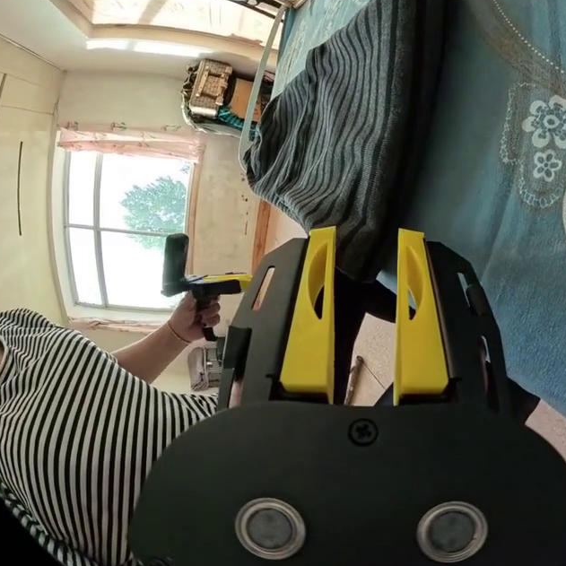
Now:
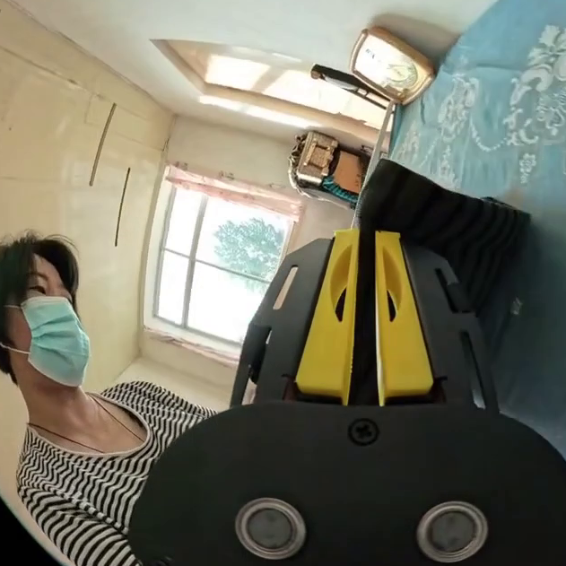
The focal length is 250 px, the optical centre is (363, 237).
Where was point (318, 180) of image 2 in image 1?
[213, 112]
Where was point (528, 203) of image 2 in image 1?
hidden
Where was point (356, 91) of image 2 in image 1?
[246, 2]
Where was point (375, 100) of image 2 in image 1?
[265, 10]
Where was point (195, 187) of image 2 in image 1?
[87, 146]
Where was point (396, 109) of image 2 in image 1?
[286, 16]
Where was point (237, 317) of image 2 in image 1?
[154, 281]
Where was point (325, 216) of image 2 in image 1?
[225, 152]
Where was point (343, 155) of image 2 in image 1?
[239, 83]
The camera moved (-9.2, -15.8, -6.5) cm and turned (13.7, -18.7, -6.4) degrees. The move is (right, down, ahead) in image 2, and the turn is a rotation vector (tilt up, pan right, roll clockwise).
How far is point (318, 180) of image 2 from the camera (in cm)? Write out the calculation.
In image 1: (213, 112)
Lens distortion: too large to triangulate
Depth ≈ 259.0 cm
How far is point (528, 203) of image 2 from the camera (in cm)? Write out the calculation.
In image 1: hidden, so can't triangulate
Depth ≈ 35.0 cm
